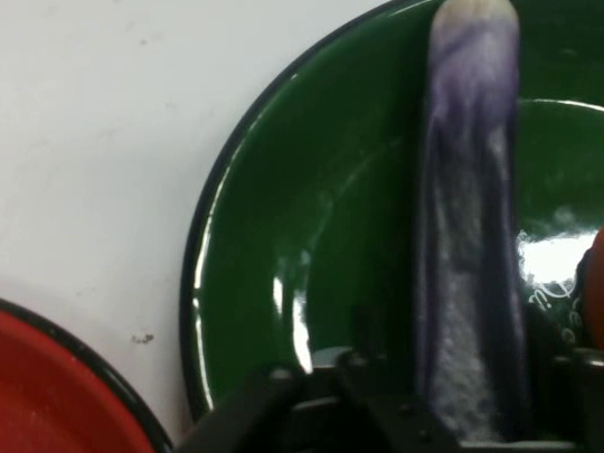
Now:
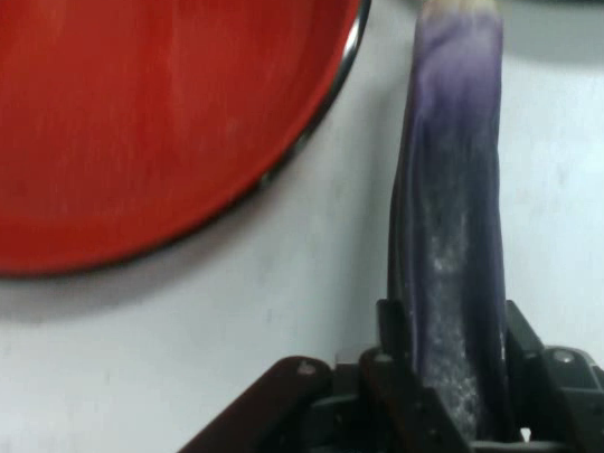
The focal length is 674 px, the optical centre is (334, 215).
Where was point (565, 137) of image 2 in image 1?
out of view
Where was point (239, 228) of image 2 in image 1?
out of view
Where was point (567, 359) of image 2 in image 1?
on the gripper
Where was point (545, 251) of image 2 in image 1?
out of view
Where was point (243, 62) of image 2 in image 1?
out of view
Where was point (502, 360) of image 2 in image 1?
moved
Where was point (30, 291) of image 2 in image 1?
out of view
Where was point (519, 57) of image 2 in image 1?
out of view
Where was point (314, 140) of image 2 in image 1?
out of view
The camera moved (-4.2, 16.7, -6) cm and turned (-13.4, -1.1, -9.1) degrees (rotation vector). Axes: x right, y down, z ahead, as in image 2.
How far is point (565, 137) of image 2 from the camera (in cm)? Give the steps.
Match in image 1: out of view, so can't triangulate
Depth ≈ 25.9 cm
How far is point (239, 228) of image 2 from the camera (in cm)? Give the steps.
Match in image 1: out of view, so can't triangulate
Depth ≈ 26.1 cm
